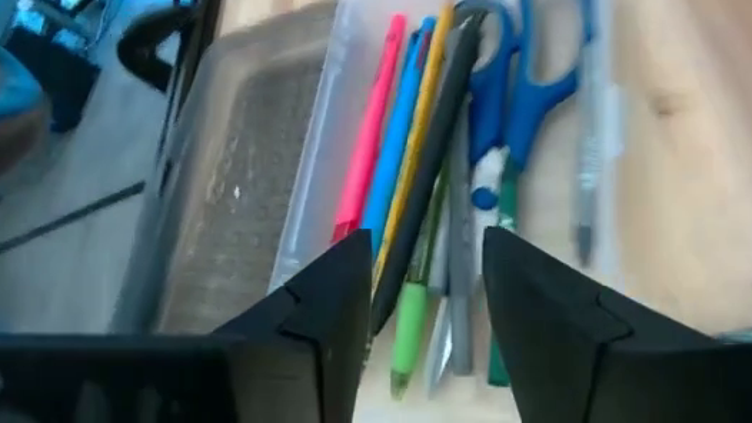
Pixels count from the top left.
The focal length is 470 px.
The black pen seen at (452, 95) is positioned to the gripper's right.
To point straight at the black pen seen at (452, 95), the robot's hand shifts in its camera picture up.
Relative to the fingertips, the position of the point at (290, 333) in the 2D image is lower.
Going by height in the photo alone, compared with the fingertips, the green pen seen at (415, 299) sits lower.
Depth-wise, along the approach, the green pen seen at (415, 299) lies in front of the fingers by 59 millimetres.
